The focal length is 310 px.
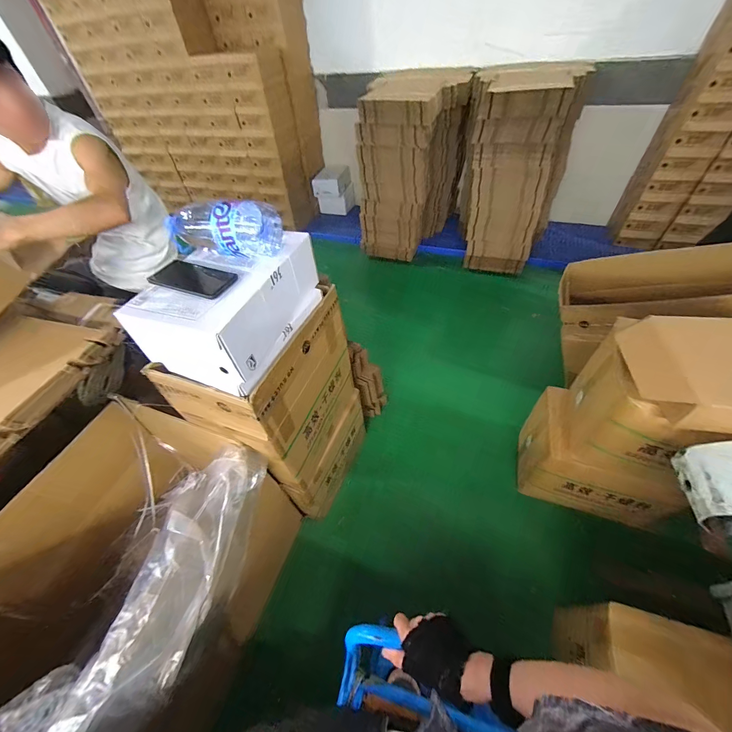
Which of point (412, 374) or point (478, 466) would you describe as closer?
point (478, 466)

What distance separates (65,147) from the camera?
881 mm

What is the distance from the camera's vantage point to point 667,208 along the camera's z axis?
1.828m

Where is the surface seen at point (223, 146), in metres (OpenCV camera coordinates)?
(-1.024, -1.570, 2.229)

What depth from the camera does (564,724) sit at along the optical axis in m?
0.188

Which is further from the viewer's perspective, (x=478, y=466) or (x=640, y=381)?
(x=478, y=466)

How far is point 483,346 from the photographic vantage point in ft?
7.473

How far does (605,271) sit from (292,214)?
2.160 m

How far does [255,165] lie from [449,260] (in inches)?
61.51

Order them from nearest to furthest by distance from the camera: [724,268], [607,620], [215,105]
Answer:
[607,620] → [724,268] → [215,105]

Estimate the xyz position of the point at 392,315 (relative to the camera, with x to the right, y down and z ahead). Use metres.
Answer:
(0.216, -0.418, 2.572)

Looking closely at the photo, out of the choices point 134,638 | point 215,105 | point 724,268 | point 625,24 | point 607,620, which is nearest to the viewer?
point 134,638

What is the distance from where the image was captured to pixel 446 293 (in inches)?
93.16

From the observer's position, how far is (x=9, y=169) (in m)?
0.918

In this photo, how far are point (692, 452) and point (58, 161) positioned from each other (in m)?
1.700

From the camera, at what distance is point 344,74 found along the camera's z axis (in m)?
2.184

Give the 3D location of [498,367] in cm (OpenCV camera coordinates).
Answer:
(94.3, 1.2, 221.6)

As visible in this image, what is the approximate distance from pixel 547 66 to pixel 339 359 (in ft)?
6.575

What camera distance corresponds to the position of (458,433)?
237.2 centimetres

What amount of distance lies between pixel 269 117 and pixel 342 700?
2.736m

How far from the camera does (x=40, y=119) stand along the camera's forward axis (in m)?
0.895

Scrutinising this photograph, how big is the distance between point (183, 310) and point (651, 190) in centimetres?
249.6

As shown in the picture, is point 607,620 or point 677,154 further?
point 677,154
